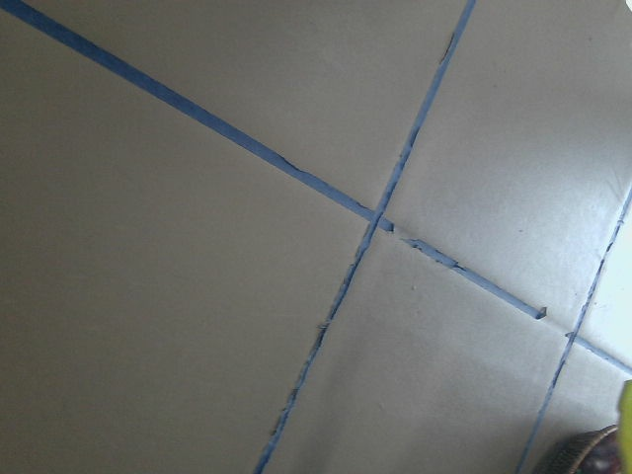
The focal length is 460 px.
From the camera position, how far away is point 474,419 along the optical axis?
0.55m

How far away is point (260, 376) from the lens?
393mm

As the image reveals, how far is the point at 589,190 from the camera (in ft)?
1.96

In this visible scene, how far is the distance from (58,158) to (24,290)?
0.09 metres

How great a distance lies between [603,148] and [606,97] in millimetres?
65

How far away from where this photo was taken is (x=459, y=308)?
507mm

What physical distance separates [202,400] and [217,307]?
0.08 metres

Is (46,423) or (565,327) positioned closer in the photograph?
(46,423)

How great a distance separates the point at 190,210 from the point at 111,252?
6.1cm

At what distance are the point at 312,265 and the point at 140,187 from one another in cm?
15.6

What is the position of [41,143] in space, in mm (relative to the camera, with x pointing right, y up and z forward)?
(-172, 60, 287)

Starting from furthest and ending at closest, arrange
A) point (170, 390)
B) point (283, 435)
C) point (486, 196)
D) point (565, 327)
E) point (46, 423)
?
point (565, 327)
point (486, 196)
point (283, 435)
point (170, 390)
point (46, 423)

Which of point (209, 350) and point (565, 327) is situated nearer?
point (209, 350)

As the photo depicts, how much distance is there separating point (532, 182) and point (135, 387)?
0.47 m

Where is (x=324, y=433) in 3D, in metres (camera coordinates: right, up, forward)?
(0.007, -0.184, 0.438)

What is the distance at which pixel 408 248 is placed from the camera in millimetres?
455

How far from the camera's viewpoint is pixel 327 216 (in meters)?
0.40

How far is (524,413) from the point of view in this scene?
0.60 metres

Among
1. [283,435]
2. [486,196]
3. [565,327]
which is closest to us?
[283,435]

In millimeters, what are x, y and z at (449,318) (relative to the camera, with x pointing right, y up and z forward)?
(145, -86, 501)

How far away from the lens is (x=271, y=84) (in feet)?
1.17

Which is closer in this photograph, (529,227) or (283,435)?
(283,435)

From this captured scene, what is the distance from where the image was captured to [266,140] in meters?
0.36
